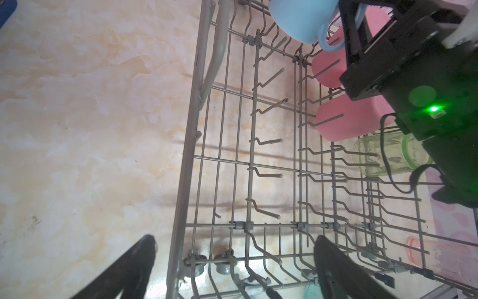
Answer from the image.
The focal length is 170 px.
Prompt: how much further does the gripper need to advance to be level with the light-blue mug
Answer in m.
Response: 0.182 meters

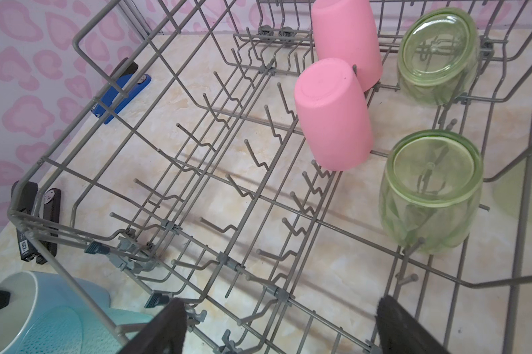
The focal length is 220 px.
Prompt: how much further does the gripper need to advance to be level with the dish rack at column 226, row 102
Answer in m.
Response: 0.407 meters

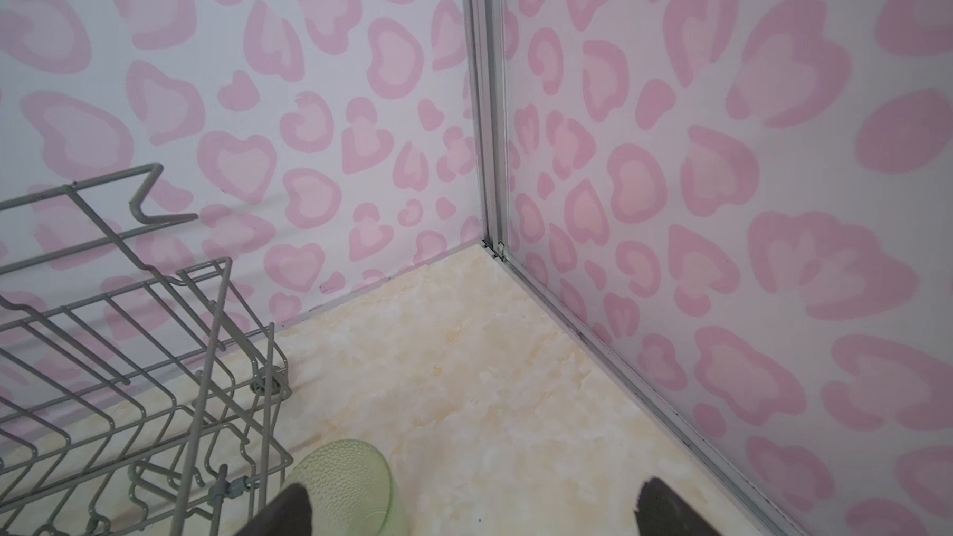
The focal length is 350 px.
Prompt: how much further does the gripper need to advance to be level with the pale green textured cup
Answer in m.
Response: 0.124 meters

